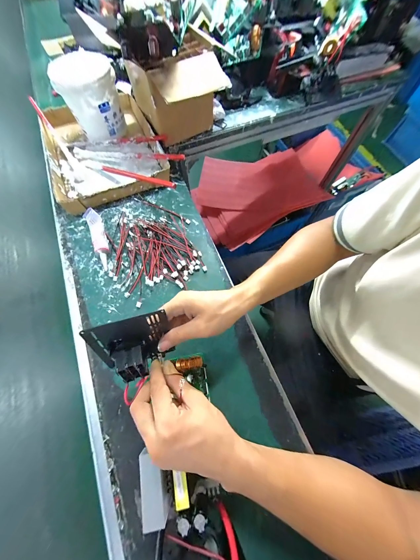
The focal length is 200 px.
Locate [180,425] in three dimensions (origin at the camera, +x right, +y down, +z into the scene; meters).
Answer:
(-0.030, 0.145, 0.198)

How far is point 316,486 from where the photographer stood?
0.716 ft

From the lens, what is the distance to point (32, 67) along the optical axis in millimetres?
699

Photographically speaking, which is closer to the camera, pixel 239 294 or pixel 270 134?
pixel 239 294

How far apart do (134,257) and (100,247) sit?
62 millimetres

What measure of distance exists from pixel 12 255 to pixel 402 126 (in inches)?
74.14

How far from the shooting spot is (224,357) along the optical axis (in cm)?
32.5

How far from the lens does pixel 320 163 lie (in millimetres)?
1244

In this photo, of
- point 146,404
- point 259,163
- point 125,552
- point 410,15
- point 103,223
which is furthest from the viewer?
point 259,163

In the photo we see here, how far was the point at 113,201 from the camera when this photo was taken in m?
0.440

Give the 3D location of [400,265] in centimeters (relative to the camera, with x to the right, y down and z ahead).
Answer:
(21.9, -1.7, 23.0)

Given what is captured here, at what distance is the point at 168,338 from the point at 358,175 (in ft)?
4.423

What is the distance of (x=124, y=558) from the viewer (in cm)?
24.7

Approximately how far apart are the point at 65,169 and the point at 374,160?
181.9 centimetres

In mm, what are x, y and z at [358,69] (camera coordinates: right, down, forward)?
(390, -552, 522)

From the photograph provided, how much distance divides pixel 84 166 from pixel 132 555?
2.228ft

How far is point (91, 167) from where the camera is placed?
0.472m

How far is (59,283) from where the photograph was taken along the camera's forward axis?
38.6 centimetres

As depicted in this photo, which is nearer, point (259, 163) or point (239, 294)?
point (239, 294)

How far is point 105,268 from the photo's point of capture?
1.238 ft

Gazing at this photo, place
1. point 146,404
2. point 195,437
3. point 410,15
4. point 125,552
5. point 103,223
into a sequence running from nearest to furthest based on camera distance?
point 195,437, point 146,404, point 125,552, point 103,223, point 410,15

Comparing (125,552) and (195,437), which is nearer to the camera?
(195,437)

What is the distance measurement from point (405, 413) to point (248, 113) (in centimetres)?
69.9
